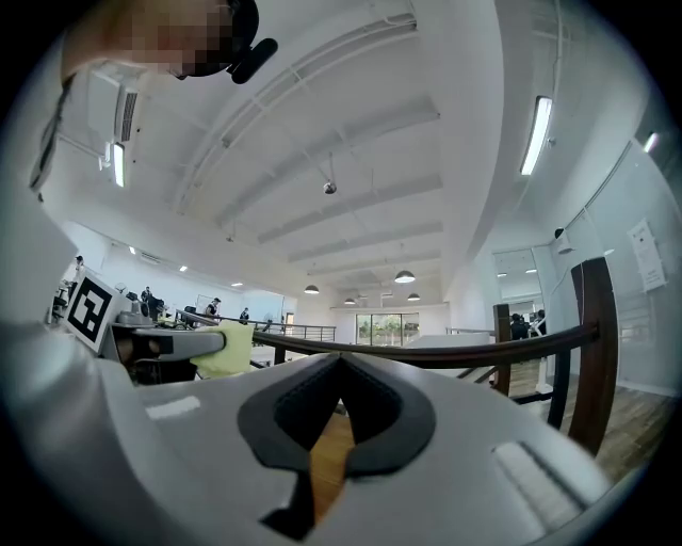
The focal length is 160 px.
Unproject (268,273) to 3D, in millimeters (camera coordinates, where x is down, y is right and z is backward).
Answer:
(20, -2716, -5759)

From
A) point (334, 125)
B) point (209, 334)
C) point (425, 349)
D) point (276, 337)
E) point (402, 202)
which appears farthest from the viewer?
point (402, 202)

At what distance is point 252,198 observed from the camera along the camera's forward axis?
10.557 feet

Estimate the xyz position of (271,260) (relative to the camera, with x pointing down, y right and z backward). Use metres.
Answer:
(-0.469, -2.641, -5.875)

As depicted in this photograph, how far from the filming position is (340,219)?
4.051 m

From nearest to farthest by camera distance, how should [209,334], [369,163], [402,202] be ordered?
1. [209,334]
2. [369,163]
3. [402,202]

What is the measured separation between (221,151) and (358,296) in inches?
248.93

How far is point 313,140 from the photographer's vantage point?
2118mm

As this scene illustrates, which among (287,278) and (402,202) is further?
(287,278)

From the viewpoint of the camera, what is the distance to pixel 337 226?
4.342 m

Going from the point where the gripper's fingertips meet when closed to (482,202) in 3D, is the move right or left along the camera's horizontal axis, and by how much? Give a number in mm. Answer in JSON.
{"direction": "right", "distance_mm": 1458}

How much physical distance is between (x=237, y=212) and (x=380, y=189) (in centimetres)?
349.5

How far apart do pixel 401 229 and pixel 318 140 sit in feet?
10.342

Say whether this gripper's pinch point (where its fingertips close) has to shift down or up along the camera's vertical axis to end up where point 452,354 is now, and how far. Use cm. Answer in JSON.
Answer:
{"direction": "down", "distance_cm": 25.0}

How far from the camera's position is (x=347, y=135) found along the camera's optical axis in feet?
6.697

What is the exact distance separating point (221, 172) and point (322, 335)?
592.8cm

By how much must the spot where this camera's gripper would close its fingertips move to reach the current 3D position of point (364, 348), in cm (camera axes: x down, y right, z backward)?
(27.9, 11.5, -56.3)

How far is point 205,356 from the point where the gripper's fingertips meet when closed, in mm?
156

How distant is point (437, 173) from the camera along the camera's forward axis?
2.556 metres

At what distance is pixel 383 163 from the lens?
99.88 inches

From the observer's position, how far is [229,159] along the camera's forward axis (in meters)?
2.266

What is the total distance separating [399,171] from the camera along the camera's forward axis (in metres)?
2.652

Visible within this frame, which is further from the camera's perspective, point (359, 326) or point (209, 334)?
point (359, 326)

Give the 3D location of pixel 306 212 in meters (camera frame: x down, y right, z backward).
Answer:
(-1.525, -0.860, -3.893)

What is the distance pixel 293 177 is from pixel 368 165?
4.504ft

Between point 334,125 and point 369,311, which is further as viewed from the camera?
point 369,311

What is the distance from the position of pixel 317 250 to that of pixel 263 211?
7.279 ft
